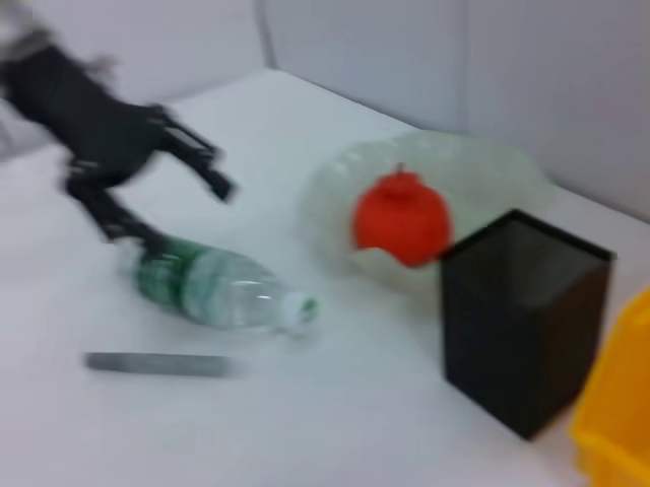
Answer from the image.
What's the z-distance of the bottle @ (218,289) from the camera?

469 mm

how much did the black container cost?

Can't tell its price from a photo.

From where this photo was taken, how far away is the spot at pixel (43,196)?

725 mm

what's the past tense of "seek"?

It's "sought".

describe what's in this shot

A blurry view of a white tabletop with a black robot gripper near a clear and green plastic bottle, a grey stick-like object, a red round item by a pale wavy-edged dish, an open black container and part of something yellow.

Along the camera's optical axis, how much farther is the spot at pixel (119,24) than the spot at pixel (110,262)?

238 mm

